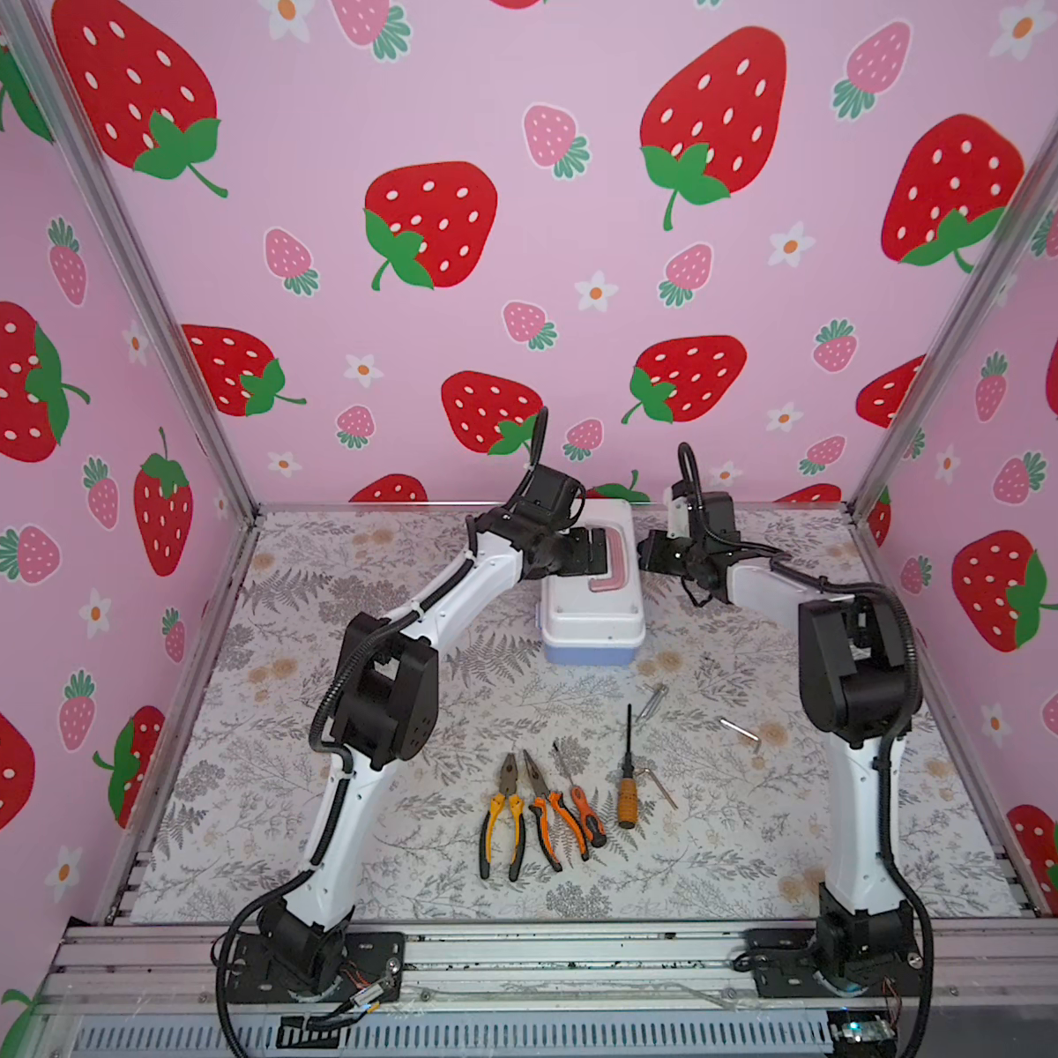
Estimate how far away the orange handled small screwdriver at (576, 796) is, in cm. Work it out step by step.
Endpoints: (551, 745), (602, 846)
Real size ≈ 15.2 cm
Size in pixels = sqrt((602 - 551)^2 + (846 - 745)^2) = 113 px
Focal length ≈ 640 px
Depth = focal length * real size / size in pixels = 640 * 15.2 / 113 = 86.1 cm
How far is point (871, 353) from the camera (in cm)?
103.5
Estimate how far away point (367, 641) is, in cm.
60.0
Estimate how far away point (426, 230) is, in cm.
88.3
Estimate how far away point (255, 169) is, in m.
0.827
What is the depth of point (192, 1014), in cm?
73.0
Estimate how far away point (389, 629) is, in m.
0.614
